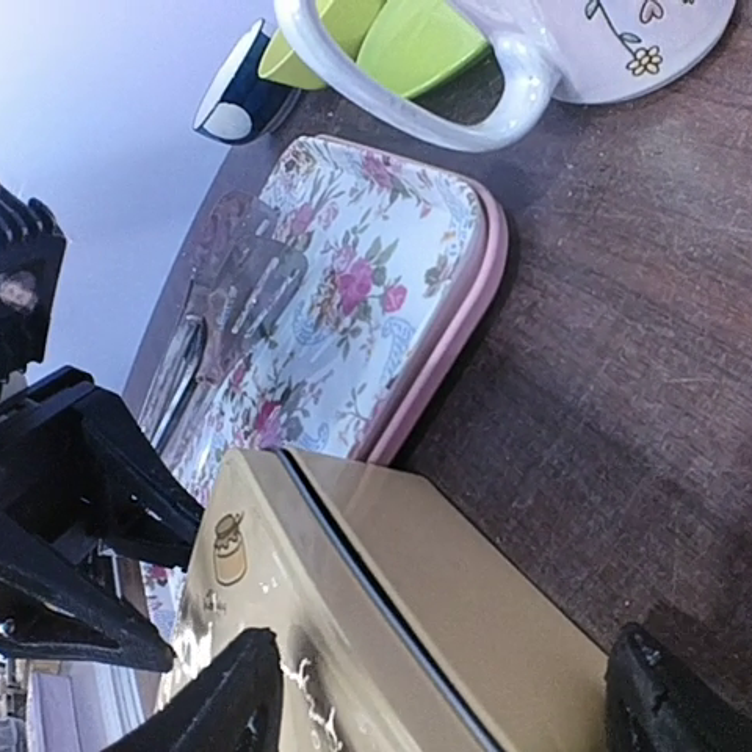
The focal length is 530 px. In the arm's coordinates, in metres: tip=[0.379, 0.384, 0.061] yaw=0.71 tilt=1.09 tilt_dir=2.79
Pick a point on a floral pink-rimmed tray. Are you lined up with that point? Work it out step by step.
Floral pink-rimmed tray: at (401, 238)
Where the gripper would land if lowered vertically: (441, 657)
Gap right in the picture ≈ -0.047 m
Gap up in the picture ≈ 0.150 m
Picture right, in the arm's axes = (cos(yaw), sin(yaw)) = (cos(0.71), sin(0.71)) = (0.758, 0.652)
Picture up, in the arm's axes = (-sin(yaw), cos(yaw)) = (-0.652, 0.758)
Move = gap right × picture right + gap up × picture up = -0.047 × (0.758, 0.652) + 0.150 × (-0.652, 0.758) = (-0.133, 0.083) m
New position = tip + move = (0.379, 0.384) + (-0.133, 0.083) = (0.246, 0.467) m
Length of the move = √((-0.133)² + 0.083²) = 0.157 m
Lined up (within 0.02 m)? 0.157 ≥ 0.02, so no
